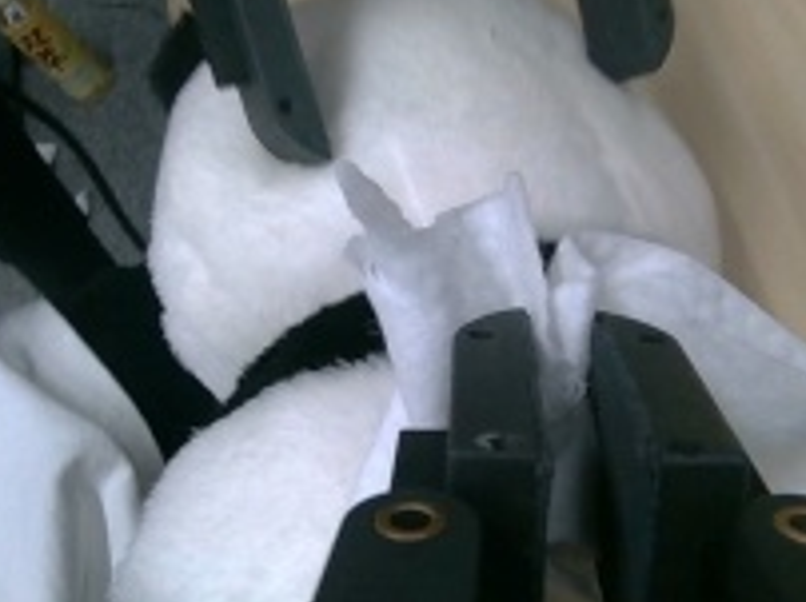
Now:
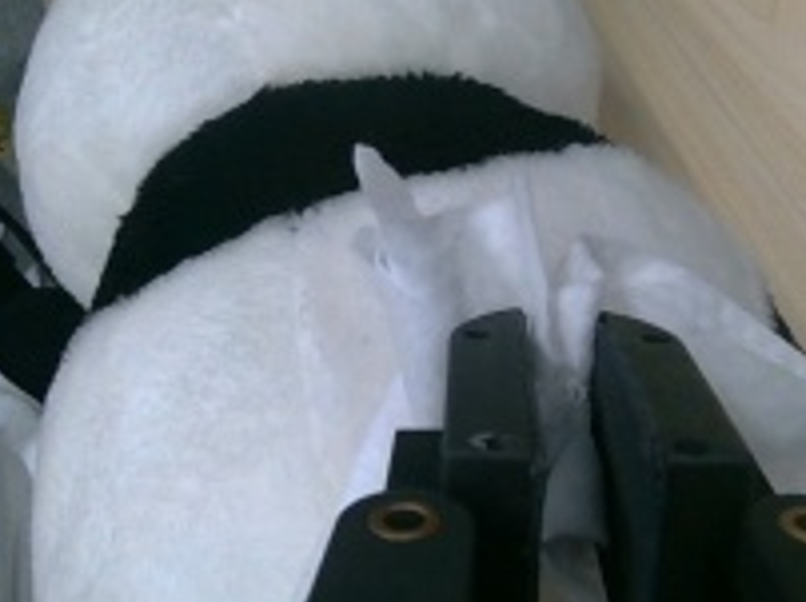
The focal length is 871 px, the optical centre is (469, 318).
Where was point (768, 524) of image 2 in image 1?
on the gripper
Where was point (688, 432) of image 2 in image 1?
on the gripper
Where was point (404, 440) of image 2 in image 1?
on the gripper
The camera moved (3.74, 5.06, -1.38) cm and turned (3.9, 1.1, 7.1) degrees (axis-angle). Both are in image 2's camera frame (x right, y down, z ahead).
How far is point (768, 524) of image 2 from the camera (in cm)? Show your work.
In image 1: it moves with the camera, so can't triangulate
Depth ≈ 6.7 cm
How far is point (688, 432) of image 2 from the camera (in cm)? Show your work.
In image 1: it moves with the camera, so can't triangulate
Depth ≈ 7.5 cm
